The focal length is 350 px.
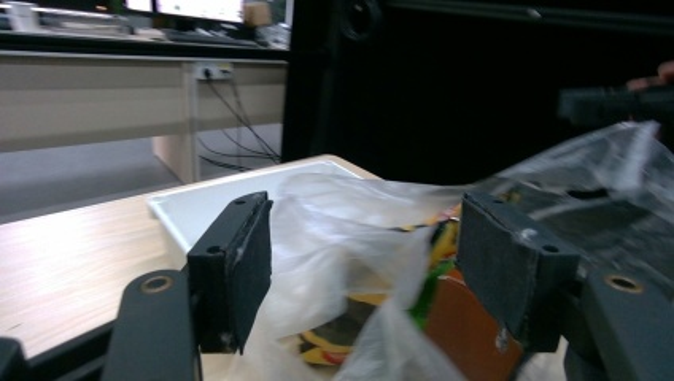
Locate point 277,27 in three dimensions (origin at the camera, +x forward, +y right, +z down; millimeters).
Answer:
(1717, -297, -816)

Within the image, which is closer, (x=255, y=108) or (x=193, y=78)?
(x=193, y=78)

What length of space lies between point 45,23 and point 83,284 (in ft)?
4.96

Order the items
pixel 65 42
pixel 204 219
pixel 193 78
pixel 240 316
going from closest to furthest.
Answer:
pixel 240 316 < pixel 204 219 < pixel 65 42 < pixel 193 78

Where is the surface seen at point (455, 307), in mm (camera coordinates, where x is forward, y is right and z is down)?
(190, 66, 64)

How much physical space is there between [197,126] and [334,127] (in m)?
0.71

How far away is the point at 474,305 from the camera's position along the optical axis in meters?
0.18

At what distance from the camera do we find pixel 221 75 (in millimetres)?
1698

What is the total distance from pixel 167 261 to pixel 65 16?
5.076ft

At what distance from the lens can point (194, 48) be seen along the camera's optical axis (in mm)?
1419

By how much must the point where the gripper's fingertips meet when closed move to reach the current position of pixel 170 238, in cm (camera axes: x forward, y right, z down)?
(26.4, -19.2, 4.5)

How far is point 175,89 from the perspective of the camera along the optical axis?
5.202 feet

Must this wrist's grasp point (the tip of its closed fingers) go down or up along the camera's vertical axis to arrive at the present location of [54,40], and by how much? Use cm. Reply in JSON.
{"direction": "up", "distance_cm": 51.4}

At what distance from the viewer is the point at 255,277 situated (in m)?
0.09

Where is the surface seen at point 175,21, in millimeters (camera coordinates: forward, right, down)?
(1604, -755, -795)

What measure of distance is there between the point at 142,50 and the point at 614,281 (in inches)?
62.65

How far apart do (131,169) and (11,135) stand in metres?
0.87

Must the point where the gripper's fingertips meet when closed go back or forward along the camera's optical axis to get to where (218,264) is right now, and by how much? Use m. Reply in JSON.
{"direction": "back", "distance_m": 0.046}

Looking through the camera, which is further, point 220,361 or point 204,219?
point 204,219

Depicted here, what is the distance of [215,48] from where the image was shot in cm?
146.4

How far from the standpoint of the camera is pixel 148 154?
92.79 inches

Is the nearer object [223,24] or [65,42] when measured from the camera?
[65,42]

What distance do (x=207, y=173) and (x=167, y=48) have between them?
2.853 feet

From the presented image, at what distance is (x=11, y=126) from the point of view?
4.130 ft

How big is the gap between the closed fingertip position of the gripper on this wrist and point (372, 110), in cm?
135.7

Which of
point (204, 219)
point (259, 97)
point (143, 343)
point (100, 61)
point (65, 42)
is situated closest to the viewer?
point (143, 343)

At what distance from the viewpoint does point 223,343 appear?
0.07m
